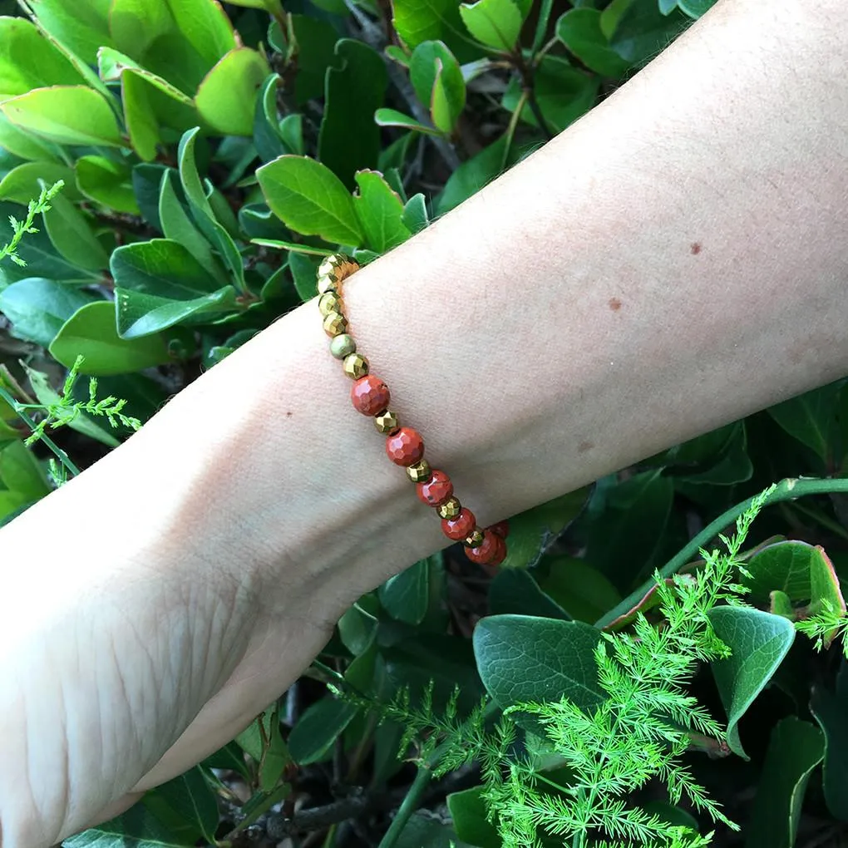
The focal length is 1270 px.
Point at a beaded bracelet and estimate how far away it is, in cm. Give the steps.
Position in the image: (389, 424)
Edge pixels: (318, 268), (485, 564)
Apparent size = sqrt((485 - 318)**2 + (564 - 268)**2) = 340 px
True size ~ 6.4 cm
Depth = focal length * true size / apparent size = 1270 * 6.4 / 340 = 23.9 cm
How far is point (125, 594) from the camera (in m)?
0.23
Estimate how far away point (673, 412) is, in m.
0.24
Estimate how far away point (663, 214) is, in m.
0.22
